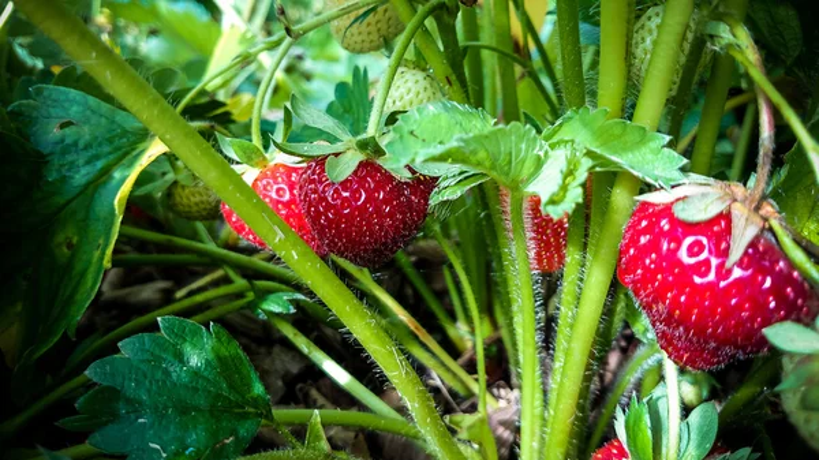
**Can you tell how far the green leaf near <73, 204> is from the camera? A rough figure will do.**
Approx. 240 millimeters

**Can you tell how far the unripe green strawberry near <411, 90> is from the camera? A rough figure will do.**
Approx. 258 millimeters

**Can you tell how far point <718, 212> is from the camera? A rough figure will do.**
Approx. 199 millimeters

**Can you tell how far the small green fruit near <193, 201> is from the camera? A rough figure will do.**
Approx. 294 millimeters

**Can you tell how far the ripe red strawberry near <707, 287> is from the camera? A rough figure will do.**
Approx. 200 millimeters

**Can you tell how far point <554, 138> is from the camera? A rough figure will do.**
Approx. 199 millimeters

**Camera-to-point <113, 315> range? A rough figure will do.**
Approx. 306 millimeters

